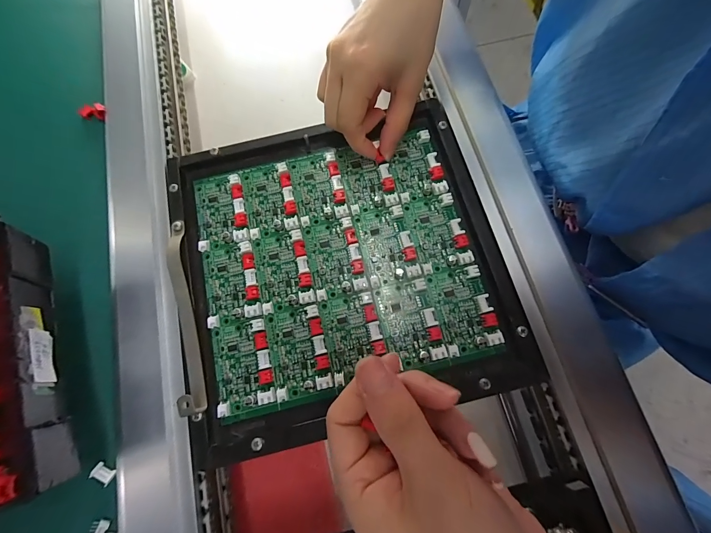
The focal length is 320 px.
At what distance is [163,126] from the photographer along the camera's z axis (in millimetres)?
275

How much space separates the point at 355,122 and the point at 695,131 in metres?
0.176

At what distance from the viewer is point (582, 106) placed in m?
0.202

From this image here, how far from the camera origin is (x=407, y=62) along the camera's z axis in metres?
0.202

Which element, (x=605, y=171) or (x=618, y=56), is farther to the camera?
(x=605, y=171)

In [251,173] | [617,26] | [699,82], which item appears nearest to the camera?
[699,82]

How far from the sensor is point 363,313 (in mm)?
224

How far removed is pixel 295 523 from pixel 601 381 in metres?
0.235

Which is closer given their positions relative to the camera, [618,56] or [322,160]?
[618,56]

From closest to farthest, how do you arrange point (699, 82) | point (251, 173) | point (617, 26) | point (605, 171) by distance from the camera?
point (699, 82)
point (617, 26)
point (605, 171)
point (251, 173)

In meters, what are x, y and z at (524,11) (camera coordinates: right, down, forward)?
(0.598, -0.902, 1.125)

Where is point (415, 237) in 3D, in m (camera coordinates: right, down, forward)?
(0.045, -0.022, 0.239)

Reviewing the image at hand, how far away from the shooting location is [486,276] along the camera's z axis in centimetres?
22.6

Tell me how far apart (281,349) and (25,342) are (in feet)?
0.428

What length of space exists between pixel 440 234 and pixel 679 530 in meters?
0.211

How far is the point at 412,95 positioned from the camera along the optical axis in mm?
218

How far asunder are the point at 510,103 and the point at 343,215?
48.05 inches

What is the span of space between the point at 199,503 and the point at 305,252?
17.1 centimetres

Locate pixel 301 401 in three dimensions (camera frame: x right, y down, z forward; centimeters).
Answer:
(-3.5, 8.8, 20.8)

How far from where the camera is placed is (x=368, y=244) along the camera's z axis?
9.43 inches

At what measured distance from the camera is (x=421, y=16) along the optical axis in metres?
0.192

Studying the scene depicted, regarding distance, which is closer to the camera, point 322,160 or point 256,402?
point 256,402

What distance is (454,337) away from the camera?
0.217 metres
